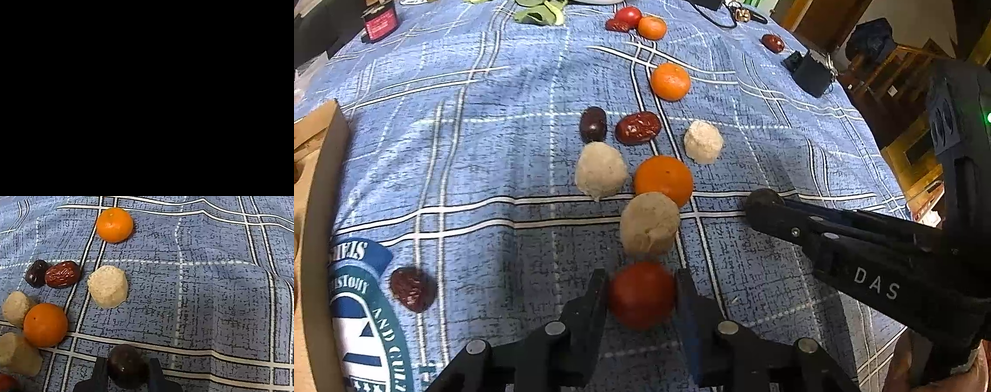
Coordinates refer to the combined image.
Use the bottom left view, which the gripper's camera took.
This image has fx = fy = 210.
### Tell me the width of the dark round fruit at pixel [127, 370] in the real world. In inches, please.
0.9 inches

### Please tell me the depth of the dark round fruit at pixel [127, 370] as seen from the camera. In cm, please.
11.1 centimetres

